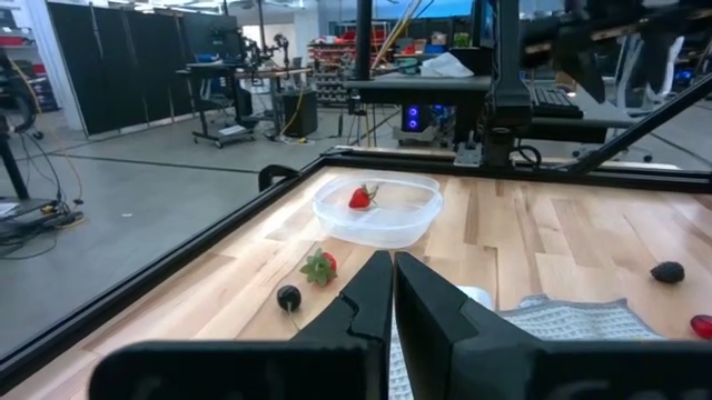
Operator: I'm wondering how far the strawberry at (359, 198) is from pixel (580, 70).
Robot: 32.9 cm
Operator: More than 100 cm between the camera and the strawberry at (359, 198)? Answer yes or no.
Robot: no
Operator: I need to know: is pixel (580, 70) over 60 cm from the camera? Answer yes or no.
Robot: no
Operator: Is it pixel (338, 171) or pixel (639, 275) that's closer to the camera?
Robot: pixel (639, 275)
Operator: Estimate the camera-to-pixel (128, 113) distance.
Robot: 425.0 cm
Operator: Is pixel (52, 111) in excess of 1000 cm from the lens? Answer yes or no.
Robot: no
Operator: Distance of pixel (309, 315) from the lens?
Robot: 35.1 cm
